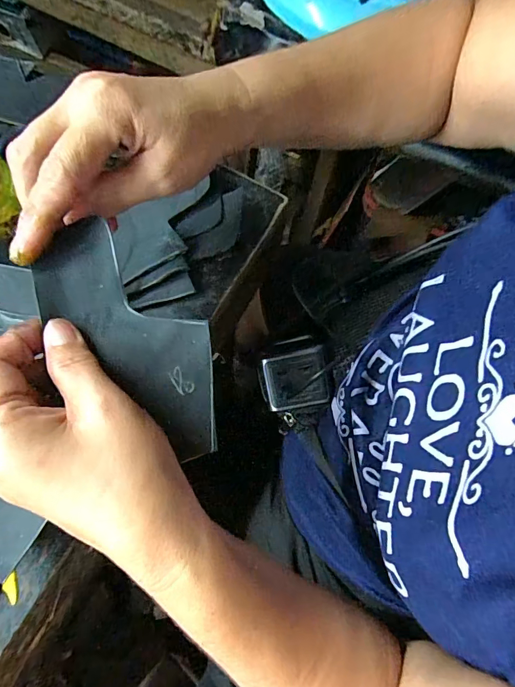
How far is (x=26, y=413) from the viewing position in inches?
5.85

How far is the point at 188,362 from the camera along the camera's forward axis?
19.6 centimetres

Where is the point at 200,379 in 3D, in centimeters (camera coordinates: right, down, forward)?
(-2.9, 1.9, 19.6)

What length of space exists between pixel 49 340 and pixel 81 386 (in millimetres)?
33

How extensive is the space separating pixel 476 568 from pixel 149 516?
14.3cm

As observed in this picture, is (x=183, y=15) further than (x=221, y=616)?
Yes

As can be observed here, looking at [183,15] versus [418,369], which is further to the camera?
[183,15]

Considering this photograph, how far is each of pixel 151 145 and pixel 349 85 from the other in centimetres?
14.5

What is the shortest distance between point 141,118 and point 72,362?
11.9 cm

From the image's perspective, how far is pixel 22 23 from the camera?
1.098 m

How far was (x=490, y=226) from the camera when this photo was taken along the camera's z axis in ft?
0.821

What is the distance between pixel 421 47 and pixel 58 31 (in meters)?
1.185

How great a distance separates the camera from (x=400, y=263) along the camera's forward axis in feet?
1.294

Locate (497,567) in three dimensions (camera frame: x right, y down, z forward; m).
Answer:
(0.098, 0.093, 0.163)

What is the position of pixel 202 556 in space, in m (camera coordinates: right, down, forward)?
(-0.023, 0.088, 0.155)

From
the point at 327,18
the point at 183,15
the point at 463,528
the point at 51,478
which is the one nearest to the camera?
the point at 51,478

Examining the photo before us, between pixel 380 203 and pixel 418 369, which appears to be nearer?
pixel 418 369

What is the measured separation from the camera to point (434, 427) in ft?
0.718

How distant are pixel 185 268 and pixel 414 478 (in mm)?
221

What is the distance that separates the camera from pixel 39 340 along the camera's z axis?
0.183 metres

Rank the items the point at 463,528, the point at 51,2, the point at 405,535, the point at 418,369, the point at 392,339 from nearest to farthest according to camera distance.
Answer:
the point at 463,528
the point at 405,535
the point at 418,369
the point at 392,339
the point at 51,2

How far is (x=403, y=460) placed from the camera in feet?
0.751

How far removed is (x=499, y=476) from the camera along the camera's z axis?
0.176 m
